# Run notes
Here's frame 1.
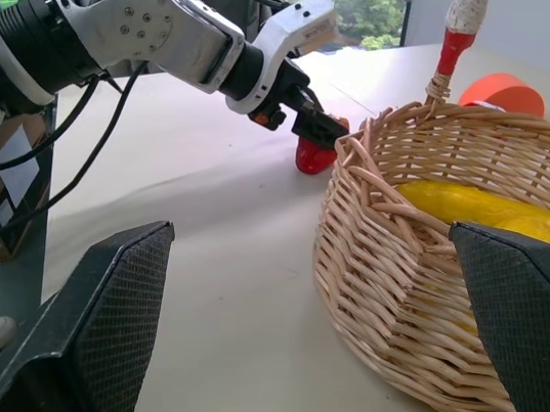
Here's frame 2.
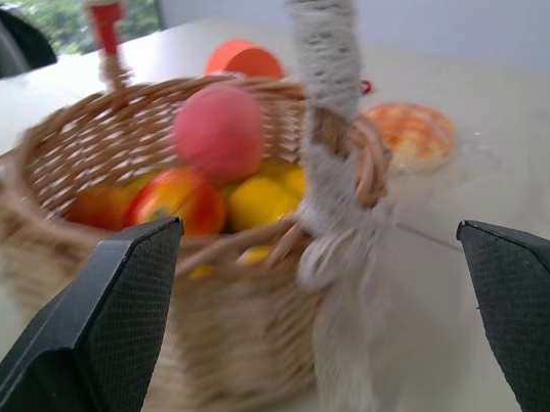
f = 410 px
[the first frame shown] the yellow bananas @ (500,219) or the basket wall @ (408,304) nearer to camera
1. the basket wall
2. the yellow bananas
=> 1
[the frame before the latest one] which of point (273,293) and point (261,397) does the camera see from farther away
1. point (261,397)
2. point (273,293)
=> 2
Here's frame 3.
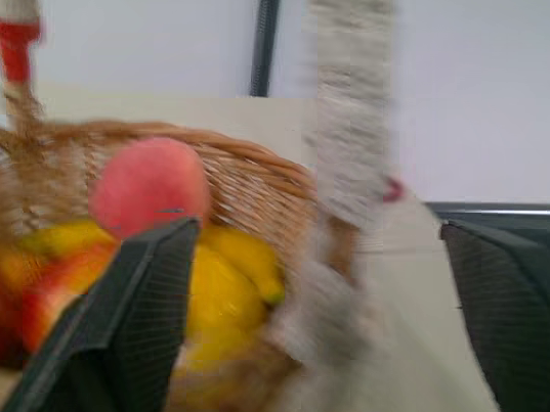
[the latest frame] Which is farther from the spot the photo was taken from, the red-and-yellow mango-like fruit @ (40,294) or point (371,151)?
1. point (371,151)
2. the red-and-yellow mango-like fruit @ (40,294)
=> 2
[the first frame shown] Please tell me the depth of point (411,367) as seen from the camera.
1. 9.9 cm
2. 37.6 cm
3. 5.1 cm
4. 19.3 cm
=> 4
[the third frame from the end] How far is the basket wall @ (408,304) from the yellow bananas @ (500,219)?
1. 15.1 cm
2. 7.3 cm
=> 1
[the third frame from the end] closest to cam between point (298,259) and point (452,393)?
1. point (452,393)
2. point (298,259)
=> 1
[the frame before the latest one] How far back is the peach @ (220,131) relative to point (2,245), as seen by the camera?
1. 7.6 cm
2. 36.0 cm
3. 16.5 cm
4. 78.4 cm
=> 1
